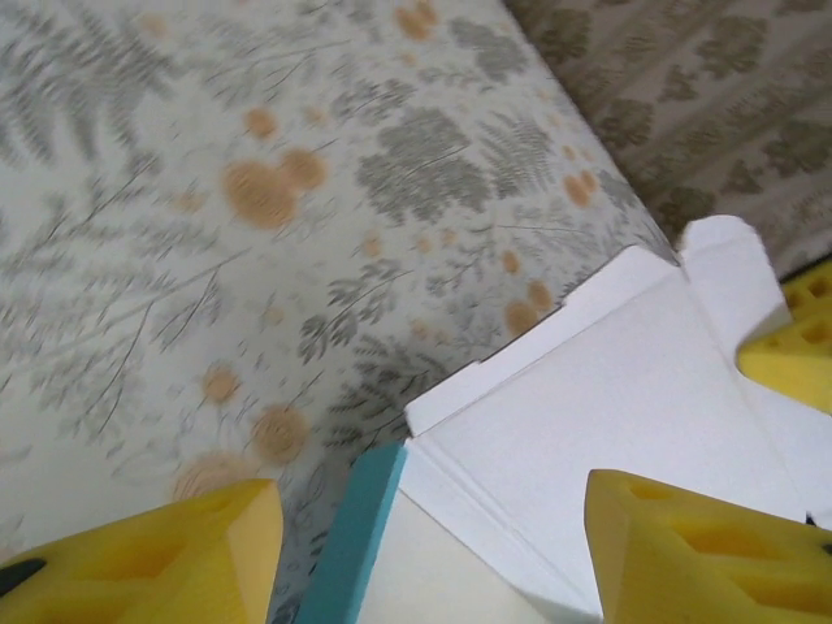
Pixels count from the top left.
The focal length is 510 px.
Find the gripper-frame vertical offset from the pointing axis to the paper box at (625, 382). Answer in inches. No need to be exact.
Move the gripper 2 in down.

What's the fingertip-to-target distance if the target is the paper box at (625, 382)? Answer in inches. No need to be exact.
approx 6 in

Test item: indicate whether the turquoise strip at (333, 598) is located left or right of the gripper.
Left!

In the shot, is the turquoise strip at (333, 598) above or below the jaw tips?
In the shot, the turquoise strip at (333, 598) is below the jaw tips.

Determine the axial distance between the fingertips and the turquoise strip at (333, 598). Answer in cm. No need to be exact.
Still 5 cm.

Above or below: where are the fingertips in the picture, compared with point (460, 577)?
In the picture, the fingertips are above point (460, 577).

